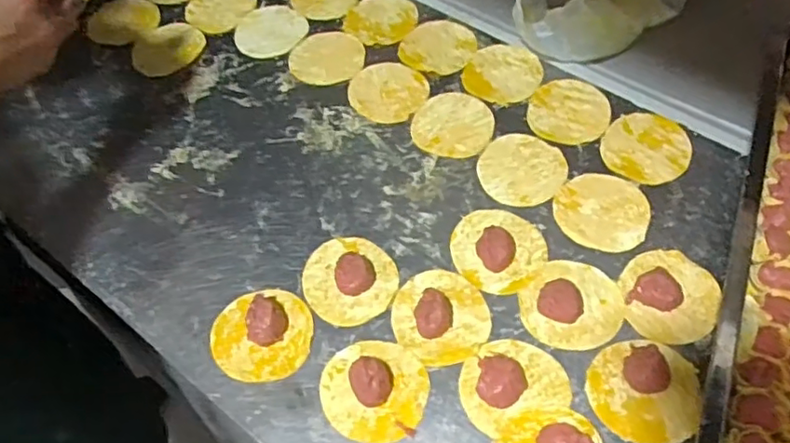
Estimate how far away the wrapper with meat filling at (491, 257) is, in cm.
55.7
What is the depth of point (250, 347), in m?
0.515
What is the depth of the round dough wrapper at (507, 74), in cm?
68.1
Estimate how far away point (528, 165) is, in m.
0.610
